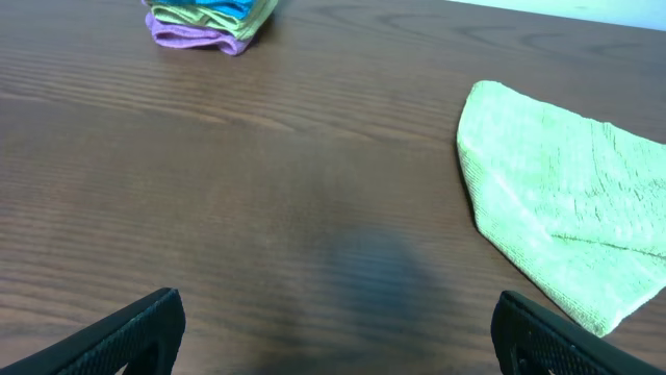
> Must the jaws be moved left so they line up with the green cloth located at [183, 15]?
yes
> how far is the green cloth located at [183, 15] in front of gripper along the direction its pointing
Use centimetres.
31.2 cm
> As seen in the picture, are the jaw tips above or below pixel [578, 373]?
above
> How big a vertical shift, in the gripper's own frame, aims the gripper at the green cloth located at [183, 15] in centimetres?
up 8.0 cm
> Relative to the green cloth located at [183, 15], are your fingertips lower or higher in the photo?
lower
